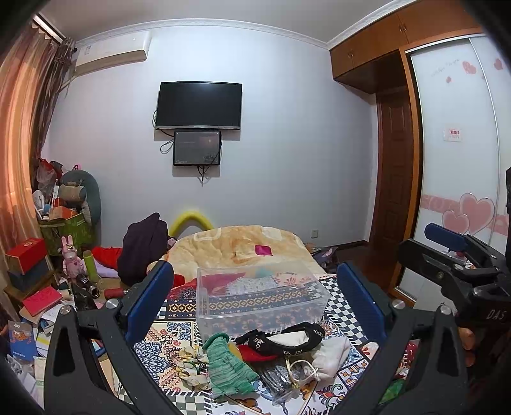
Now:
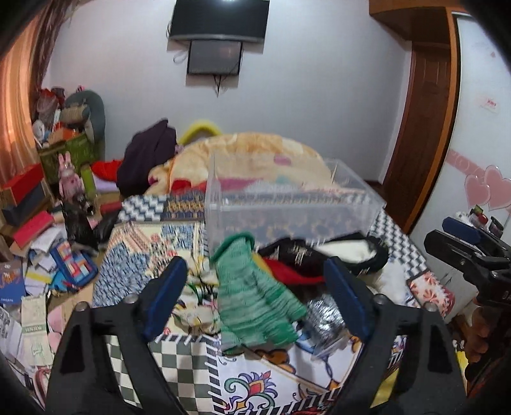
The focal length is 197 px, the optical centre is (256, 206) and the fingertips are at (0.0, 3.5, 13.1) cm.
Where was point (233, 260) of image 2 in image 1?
[215, 349]
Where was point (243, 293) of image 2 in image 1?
[222, 367]
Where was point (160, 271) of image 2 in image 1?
[170, 355]
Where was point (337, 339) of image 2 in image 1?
[288, 391]
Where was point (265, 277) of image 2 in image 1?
[234, 358]
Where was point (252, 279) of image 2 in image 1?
[227, 359]
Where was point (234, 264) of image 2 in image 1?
[216, 351]
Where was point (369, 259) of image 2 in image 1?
[303, 343]
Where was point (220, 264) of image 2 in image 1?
[209, 351]
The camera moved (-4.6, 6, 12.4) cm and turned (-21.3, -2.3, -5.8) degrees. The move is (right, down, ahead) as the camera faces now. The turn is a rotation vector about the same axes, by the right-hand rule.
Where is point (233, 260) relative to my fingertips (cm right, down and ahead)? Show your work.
Match in image 1: (215, 349)
Lens distortion: too large to triangulate
Depth ≈ 17.1 cm
Right of the camera ≈ -2.0 cm
Down from the camera ≈ 4.9 cm
Offset = (right, down, depth) - fingertips = (-2.0, 4.9, 17.1) - (0.0, 3.5, 13.1) = (-2.0, 1.4, 4.0) cm
If I closed now, would that point be between the fingertips? no
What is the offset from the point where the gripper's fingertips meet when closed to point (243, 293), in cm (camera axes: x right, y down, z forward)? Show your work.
Match in image 1: (222, 367)
Lens distortion: too large to triangulate
Depth ≈ 15.0 cm
Right of the camera ≈ -1.1 cm
Down from the camera ≈ 7.2 cm
Offset = (right, down, depth) - fingertips = (-1.1, 7.2, 15.0) - (0.0, 3.5, 13.1) = (-1.1, 3.7, 1.9) cm
If I closed now, would that point be between the fingertips? no
